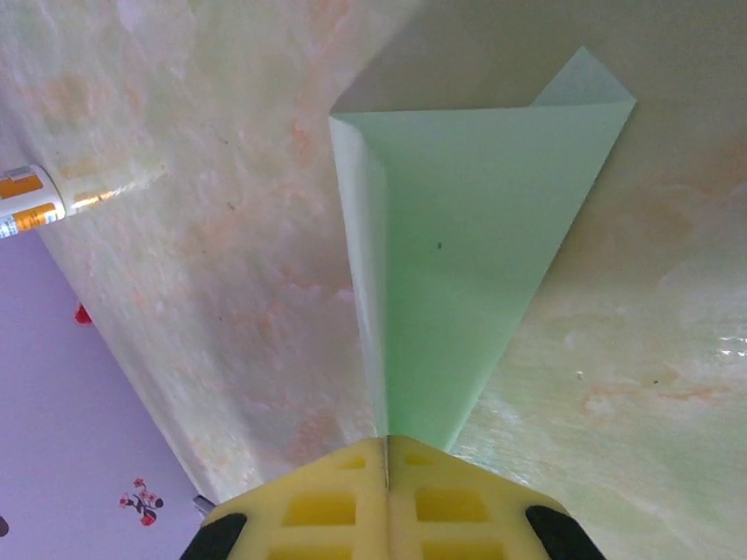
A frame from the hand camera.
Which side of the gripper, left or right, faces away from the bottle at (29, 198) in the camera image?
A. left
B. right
B
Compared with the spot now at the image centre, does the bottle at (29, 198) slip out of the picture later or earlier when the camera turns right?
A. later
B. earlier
B
